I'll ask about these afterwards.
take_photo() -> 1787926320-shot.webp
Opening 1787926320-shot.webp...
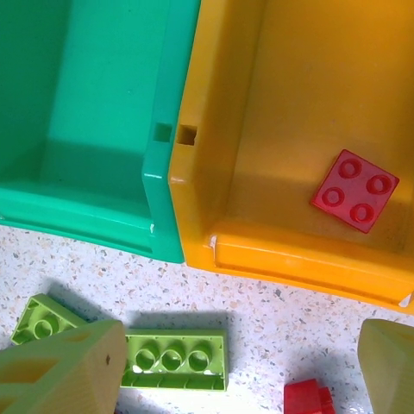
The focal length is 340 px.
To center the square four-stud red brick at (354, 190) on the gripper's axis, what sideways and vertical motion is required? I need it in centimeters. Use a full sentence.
The sideways and vertical offset from the gripper's axis to the square four-stud red brick at (354, 190) is 6 cm to the right and 1 cm up.

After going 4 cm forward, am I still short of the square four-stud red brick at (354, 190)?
yep

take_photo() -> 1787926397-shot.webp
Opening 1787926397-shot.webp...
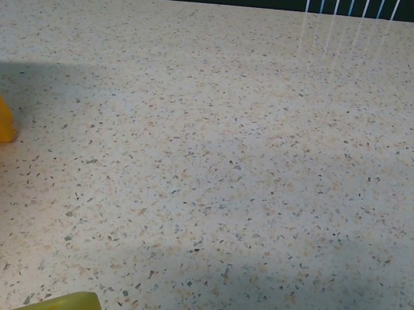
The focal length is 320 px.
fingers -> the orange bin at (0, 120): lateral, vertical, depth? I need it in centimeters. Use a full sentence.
Expressed in the hand's own frame, the displacement to the orange bin at (0, 120) is 17 cm to the left, 2 cm up and 14 cm forward.

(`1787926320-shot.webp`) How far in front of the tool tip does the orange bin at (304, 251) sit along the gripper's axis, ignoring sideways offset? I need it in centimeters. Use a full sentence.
For the fingertips to be even with the orange bin at (304, 251), the arm must advance 6 cm.

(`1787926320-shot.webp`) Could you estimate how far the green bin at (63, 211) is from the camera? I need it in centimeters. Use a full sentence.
The green bin at (63, 211) is at a depth of 17 cm.

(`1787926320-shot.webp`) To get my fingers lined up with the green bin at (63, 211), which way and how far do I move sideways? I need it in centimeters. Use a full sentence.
Laterally, the green bin at (63, 211) lies away from the gripper tips by 9 cm to the left.

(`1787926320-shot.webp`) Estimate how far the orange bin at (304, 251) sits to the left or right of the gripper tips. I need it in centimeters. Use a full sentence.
The left-right offset of the orange bin at (304, 251) with respect to the end effector is 3 cm to the right.

